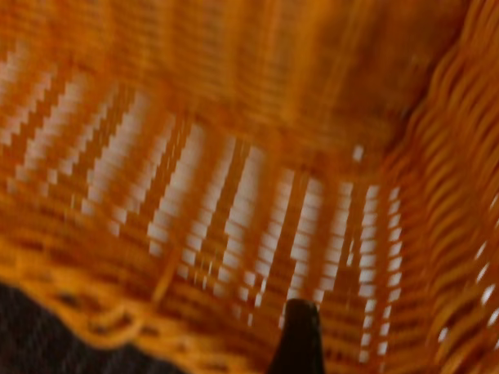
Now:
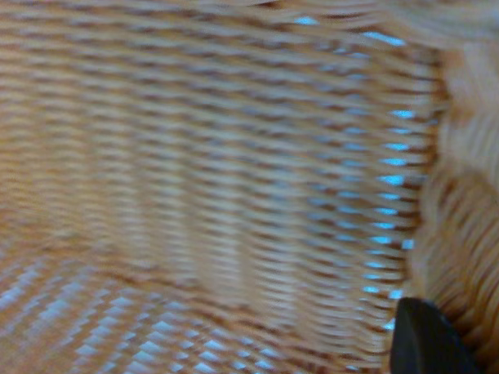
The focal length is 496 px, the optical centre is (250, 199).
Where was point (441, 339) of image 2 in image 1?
on the gripper
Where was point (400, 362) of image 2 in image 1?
on the gripper
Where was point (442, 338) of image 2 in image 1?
on the gripper
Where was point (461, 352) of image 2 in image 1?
on the gripper
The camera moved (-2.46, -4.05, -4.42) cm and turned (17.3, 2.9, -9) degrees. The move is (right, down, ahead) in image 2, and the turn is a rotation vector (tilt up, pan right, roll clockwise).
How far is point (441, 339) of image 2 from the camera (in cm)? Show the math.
In image 1: it moves with the camera, so can't triangulate
Depth by eye ~ 10.2 cm
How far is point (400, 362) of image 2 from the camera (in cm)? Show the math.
In image 1: it moves with the camera, so can't triangulate
Depth by eye ~ 11.7 cm
